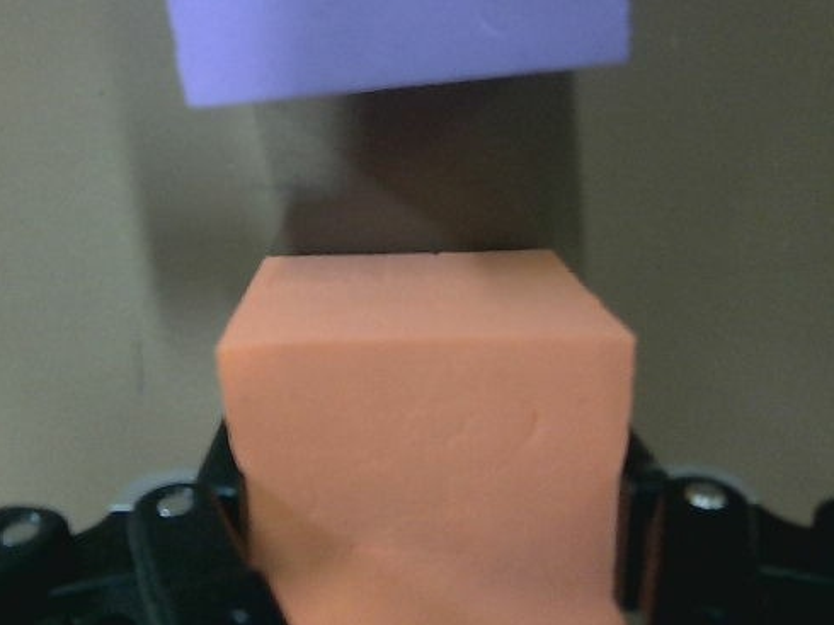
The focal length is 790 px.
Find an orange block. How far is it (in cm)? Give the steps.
Pixel: (428, 406)
Opposite edges: (234, 446), (623, 446)
Size in pixels = 623 − 234 = 389 px
Physical size ≈ 5.8 cm
Depth = focal length × physical size ÷ size in pixels = 790 × 5.8 ÷ 389 = 11.8 cm
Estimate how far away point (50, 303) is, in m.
0.17
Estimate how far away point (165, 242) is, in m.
0.17
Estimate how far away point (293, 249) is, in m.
0.17
